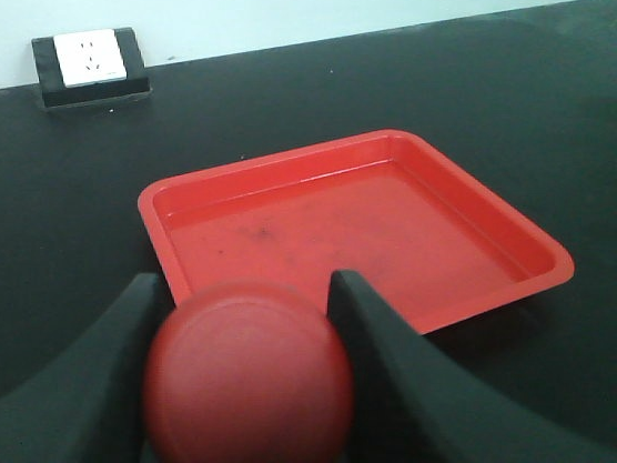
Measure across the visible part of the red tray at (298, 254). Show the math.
True span ≈ 32.7 cm
Opposite edges: (169, 283), (510, 207)
Apparent span = √((510 − 169)² + (283 − 207)²) = 349 px
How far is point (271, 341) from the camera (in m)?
0.093
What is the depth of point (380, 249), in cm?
52.1
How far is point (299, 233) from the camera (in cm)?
53.9
